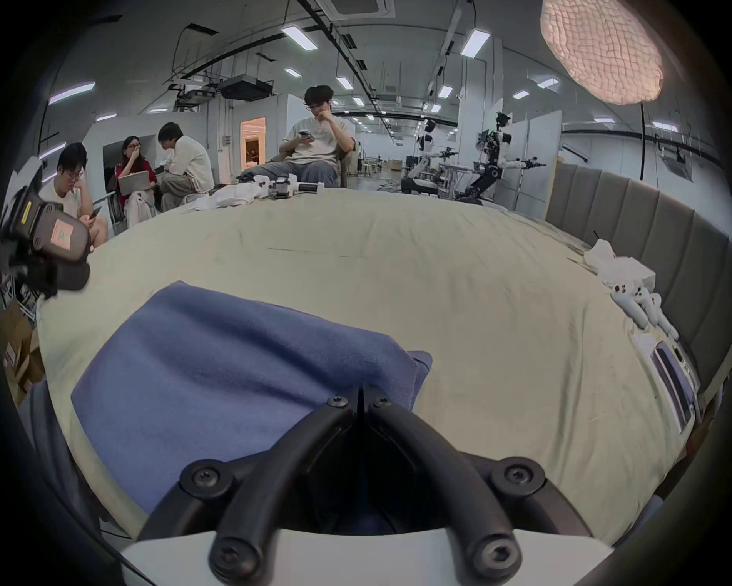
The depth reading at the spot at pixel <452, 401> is 0.133 m.
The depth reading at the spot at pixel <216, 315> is 0.135 m.
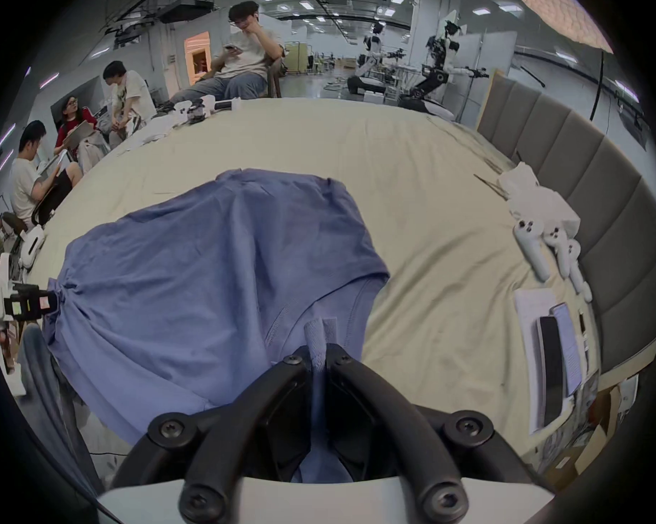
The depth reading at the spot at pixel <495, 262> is 0.241 m.
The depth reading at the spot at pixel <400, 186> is 0.318 m.
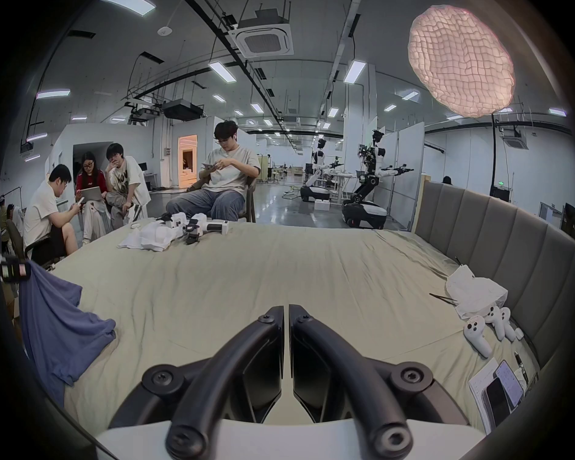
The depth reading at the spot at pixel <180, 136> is 5.812 m.
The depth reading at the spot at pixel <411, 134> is 2.082 m.
